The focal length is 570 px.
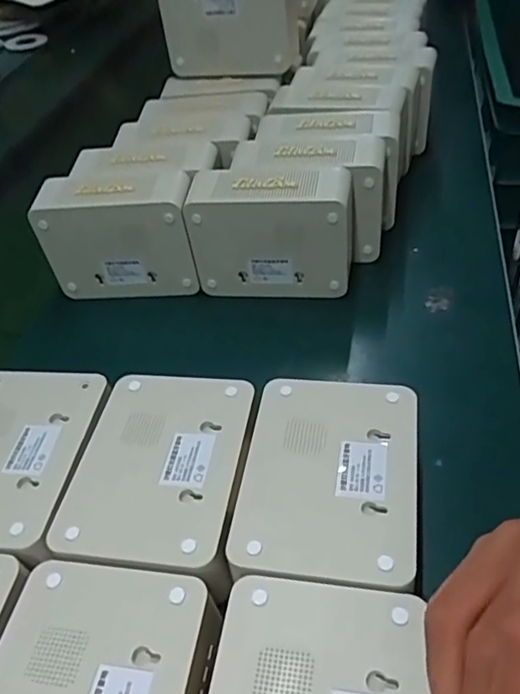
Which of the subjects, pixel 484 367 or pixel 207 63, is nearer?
pixel 484 367

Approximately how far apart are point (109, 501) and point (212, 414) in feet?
0.281

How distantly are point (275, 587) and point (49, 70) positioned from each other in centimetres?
120.8

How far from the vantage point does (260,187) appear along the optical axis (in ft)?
1.581

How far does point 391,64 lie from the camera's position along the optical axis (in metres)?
0.639

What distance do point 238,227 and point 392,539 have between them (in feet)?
0.965

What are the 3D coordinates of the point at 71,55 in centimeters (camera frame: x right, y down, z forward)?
(-37.3, -57.5, 117.9)

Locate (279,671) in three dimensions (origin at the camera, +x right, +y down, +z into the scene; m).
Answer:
(0.009, 0.155, 0.260)

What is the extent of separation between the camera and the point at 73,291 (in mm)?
559

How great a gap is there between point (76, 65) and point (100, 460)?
108.1cm

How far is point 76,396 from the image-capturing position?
0.404 meters

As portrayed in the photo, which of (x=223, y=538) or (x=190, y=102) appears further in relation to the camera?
(x=190, y=102)

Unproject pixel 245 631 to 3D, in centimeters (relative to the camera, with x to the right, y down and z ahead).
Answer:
(-0.7, 14.3, 27.5)

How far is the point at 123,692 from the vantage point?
261 mm

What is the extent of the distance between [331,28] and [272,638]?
28.59 inches

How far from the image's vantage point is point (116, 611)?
289mm

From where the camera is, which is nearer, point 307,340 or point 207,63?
point 307,340

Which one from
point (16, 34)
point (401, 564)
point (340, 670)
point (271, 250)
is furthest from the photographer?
point (16, 34)

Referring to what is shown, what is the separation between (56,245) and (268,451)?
300mm

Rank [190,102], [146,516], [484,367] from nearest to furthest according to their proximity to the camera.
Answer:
[146,516] < [484,367] < [190,102]

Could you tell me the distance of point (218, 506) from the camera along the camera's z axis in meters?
0.328

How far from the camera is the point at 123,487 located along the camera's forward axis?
34.4 cm

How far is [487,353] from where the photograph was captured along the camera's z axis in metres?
0.460
